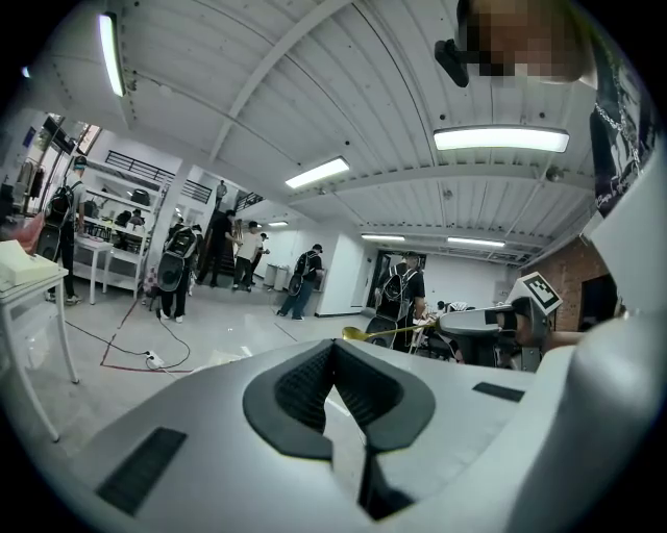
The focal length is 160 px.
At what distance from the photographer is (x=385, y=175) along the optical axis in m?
2.181

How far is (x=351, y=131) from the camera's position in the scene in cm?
158.5

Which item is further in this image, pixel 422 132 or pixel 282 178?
pixel 282 178

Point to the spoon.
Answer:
(356, 334)

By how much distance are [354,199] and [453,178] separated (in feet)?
6.803

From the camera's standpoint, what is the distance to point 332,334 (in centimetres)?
313.4

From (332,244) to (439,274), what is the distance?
3609mm

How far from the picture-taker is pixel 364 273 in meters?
5.459

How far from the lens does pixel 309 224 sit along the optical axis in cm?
499.6

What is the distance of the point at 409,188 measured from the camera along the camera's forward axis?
7.921 feet

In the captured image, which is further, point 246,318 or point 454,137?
point 246,318

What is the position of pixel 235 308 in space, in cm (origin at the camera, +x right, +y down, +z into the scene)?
(-204.1, 94.5, 296.6)

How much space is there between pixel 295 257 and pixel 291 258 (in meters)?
0.207

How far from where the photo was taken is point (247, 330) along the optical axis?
2.249 meters

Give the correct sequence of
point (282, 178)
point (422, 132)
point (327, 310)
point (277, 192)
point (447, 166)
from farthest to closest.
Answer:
1. point (327, 310)
2. point (277, 192)
3. point (282, 178)
4. point (447, 166)
5. point (422, 132)

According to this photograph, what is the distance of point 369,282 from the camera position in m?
5.759

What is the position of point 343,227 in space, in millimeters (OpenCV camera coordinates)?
(338, -1042, 4351)

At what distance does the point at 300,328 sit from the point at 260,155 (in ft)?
11.189
